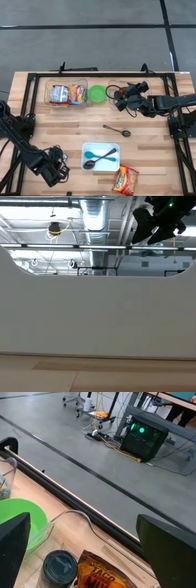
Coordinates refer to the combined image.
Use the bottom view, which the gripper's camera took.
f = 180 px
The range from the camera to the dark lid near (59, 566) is 8.4 in.
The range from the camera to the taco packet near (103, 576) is 10.2 in.
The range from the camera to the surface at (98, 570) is 10.0 in.
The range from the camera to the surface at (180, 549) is 3.0 in.
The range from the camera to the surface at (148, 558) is 3.8 in.
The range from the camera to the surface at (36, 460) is 79.6 in.
